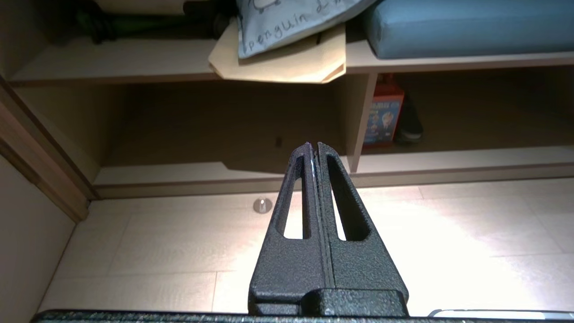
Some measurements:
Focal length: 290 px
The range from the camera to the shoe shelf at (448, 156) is 0.91 meters.
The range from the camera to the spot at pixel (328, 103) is 1.10 meters.
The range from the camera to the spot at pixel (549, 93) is 1.08 meters.
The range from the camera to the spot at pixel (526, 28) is 0.61 meters.
